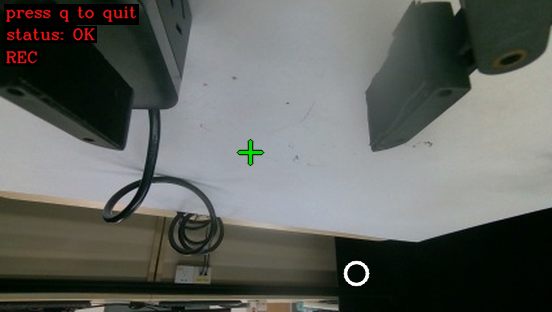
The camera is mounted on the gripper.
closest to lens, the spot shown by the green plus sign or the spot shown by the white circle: The spot shown by the green plus sign
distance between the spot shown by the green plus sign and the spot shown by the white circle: 1.25 metres
